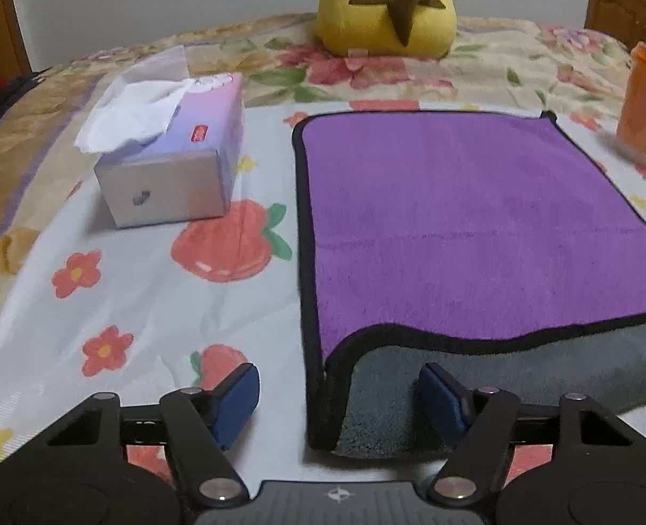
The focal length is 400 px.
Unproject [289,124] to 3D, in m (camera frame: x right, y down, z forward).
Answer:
(-0.034, -0.137, 0.376)

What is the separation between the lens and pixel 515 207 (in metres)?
0.274

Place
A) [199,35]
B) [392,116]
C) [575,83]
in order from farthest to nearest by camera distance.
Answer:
[199,35] → [575,83] → [392,116]

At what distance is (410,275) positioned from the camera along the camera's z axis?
0.228m

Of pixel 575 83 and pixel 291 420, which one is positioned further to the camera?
pixel 575 83

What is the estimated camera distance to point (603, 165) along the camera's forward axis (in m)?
0.336

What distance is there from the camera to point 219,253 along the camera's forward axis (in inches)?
9.91

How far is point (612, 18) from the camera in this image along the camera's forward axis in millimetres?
1173

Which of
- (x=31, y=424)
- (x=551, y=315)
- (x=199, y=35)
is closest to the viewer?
(x=31, y=424)

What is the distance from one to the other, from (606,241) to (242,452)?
0.287 metres

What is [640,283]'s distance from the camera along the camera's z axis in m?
0.219

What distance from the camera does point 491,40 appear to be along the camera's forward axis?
0.687m

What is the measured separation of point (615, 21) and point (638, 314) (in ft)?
6.038

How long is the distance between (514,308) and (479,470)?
0.168 meters

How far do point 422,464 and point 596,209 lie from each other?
26.1cm

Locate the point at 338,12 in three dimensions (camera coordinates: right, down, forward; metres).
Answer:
(0.020, -0.393, 0.535)

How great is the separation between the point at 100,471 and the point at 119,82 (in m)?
0.314

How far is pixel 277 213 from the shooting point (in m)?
0.277

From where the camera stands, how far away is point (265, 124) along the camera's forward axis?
14.88 inches

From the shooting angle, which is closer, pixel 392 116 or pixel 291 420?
pixel 291 420

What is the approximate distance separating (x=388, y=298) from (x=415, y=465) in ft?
0.303

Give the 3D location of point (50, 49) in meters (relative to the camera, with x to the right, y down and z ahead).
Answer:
(-1.208, -0.947, 1.257)

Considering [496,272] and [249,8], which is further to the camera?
[249,8]
